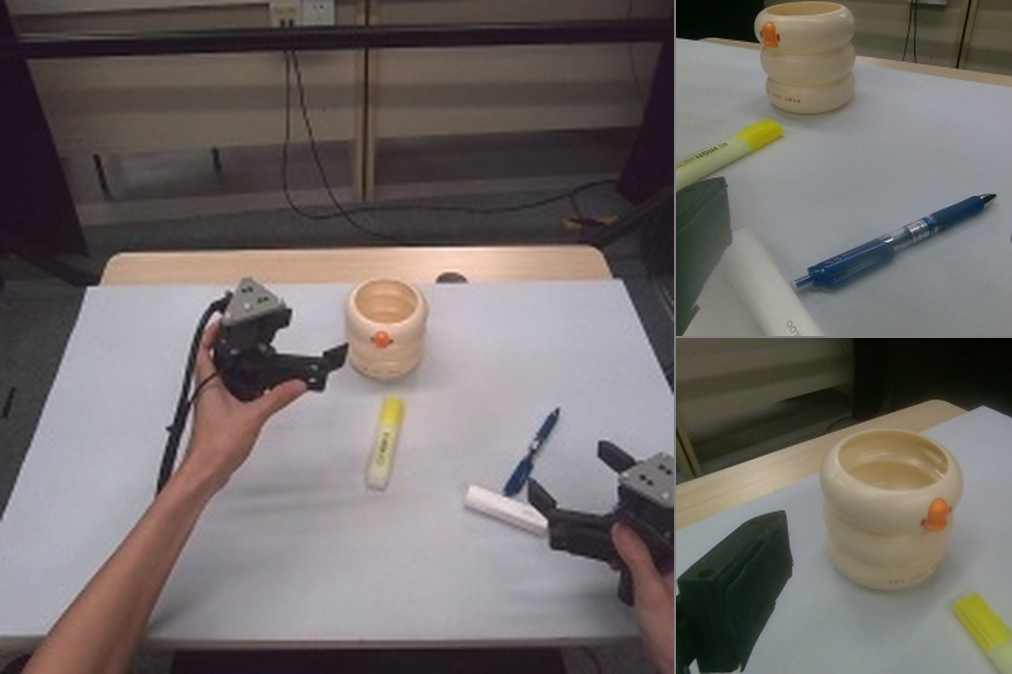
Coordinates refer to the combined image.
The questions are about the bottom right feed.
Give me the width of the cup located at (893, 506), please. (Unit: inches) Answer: 3.5 inches.
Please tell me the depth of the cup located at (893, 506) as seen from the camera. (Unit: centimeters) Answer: 18.5 centimeters.
